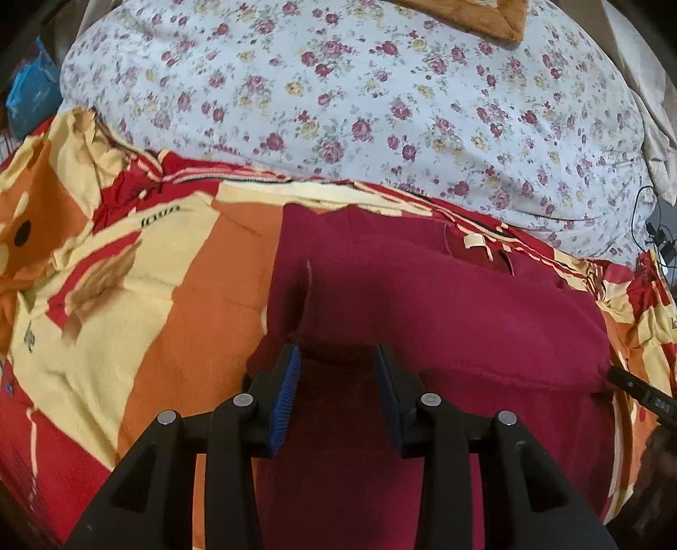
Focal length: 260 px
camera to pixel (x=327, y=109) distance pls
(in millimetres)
It's about 276 millimetres away.

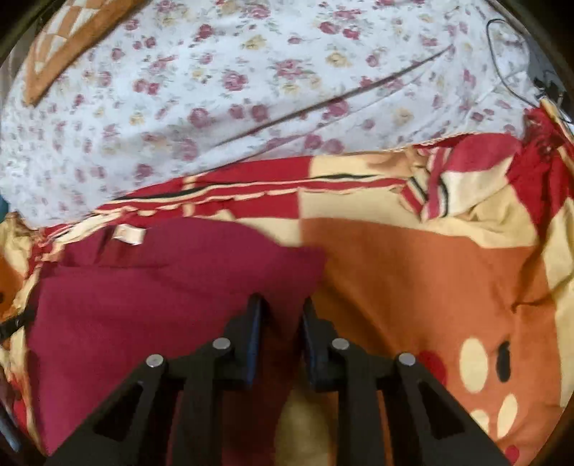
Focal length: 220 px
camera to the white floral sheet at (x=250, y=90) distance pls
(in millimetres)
It's about 193 millimetres away.

